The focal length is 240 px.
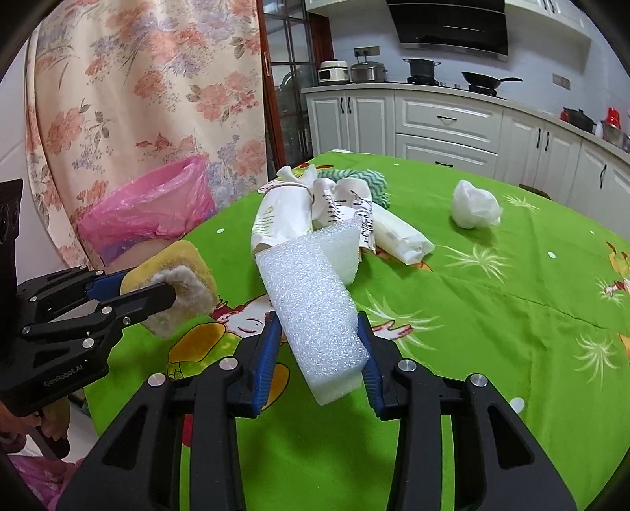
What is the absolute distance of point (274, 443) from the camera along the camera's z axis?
0.11 metres

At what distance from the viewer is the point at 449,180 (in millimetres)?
340

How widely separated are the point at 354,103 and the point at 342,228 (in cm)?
179.2

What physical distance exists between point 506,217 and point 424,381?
0.30 meters

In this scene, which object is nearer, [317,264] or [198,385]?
[198,385]

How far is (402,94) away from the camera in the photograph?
4.133ft

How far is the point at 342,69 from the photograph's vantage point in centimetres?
154.5

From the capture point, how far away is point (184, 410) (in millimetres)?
61

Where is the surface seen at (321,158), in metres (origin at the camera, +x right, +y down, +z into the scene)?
(0.010, -0.212, 0.477)

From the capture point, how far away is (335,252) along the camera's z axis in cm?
14.5

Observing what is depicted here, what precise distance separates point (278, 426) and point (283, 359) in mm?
48

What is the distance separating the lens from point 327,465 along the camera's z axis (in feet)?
0.32

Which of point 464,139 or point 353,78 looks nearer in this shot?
point 464,139

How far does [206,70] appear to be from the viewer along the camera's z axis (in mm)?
447

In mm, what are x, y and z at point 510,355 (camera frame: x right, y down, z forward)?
(136, 67, 120)

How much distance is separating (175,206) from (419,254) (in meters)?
0.29

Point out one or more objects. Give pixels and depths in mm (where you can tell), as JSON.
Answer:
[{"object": "white foam block", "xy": [311, 299], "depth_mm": 108}, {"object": "crumpled white plastic wad", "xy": [475, 206], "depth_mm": 211}, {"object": "sponge", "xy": [177, 283], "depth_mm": 134}, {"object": "green-and-white striped rag", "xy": [366, 177]}]

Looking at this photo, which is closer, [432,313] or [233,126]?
[432,313]
